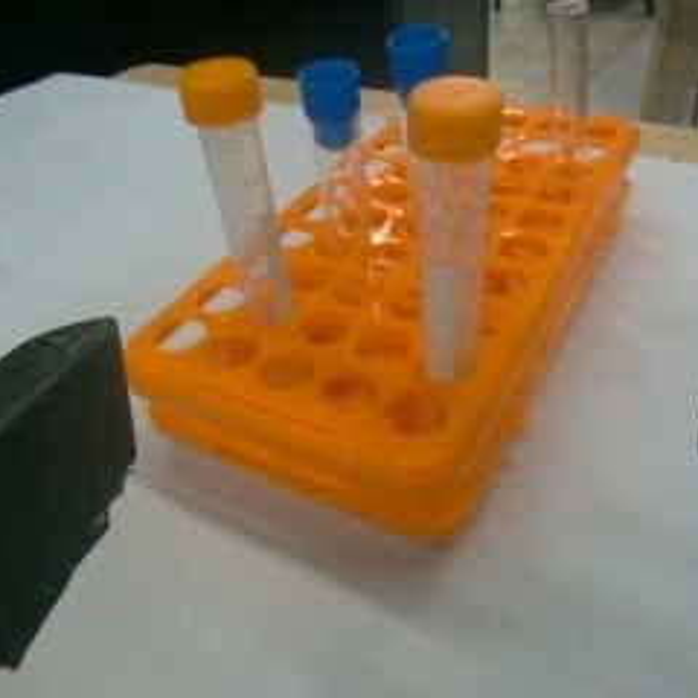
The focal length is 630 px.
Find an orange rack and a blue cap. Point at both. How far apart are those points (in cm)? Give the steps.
Orange rack: at (306, 399), depth ≈ 18.7 cm
Blue cap: at (327, 77), depth ≈ 17.1 cm
Difference in the image plane ≈ 8.9 cm
Depth difference = 18.7 − 17.1 = 1.6 cm
Distance = √(difference in the image plane² + depth difference²) = √(8.9² + 1.6²) = 9.0 cm
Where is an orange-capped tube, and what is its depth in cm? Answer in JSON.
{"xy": [455, 106], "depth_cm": 13.4}
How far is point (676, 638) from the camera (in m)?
0.172
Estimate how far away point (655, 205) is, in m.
0.347
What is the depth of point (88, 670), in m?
0.180
